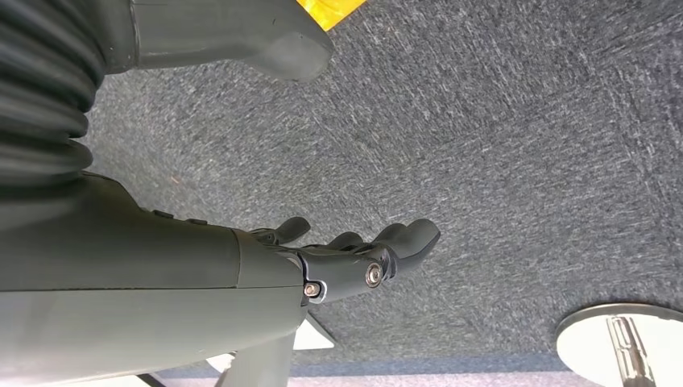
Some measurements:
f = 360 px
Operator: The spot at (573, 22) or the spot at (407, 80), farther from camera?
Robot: spot at (407, 80)
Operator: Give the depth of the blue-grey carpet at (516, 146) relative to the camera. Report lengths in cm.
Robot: 38.5
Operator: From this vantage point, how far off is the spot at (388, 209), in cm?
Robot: 48.4
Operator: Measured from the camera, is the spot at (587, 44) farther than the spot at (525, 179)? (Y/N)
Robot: N
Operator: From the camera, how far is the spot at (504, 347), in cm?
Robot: 59.2
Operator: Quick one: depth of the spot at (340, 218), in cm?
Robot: 51.7
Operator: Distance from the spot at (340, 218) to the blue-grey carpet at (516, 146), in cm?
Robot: 24.7
